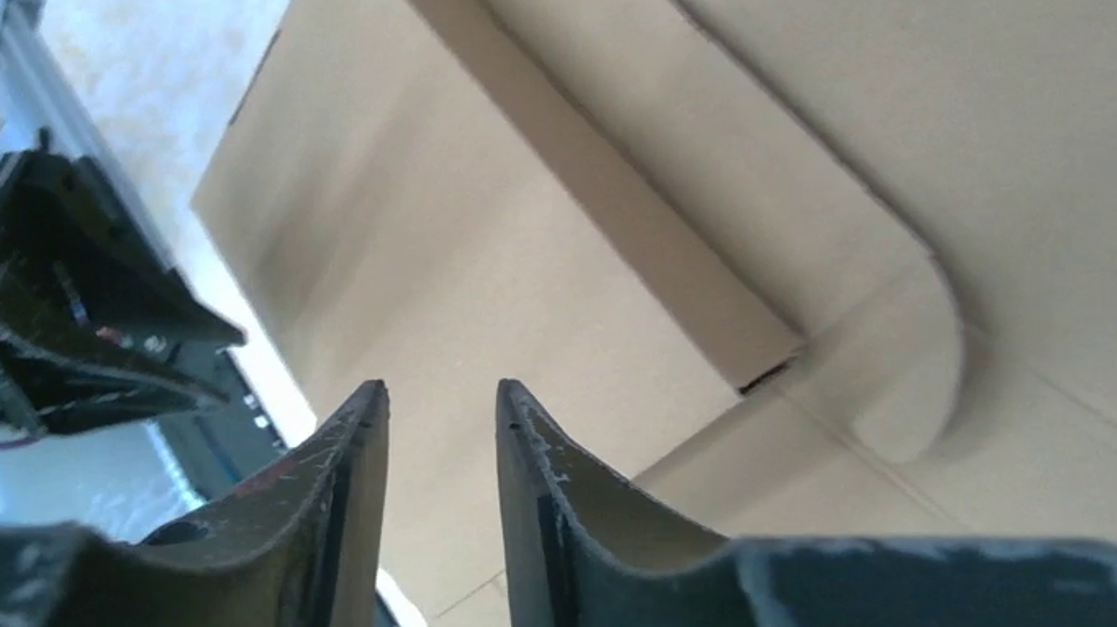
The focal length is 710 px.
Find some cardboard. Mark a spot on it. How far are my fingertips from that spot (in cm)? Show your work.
Where the fingertips would meet: at (441, 392), depth ≈ 14.9 cm
Cardboard: at (457, 252), depth ≈ 28.5 cm
Ahead = object depth - fingertip depth = 28.5 - 14.9 = 13.6 cm
Right of the fingertips ≈ 0.3 cm
Down from the fingertips ≈ -3.7 cm
Total distance = sqrt(ahead^2 + right^2 + down^2) = sqrt(13.6^2 + 0.3^2 + (-3.7)^2) = 14.1 cm
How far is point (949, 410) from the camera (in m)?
0.242
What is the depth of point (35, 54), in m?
0.651
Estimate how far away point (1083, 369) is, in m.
0.219
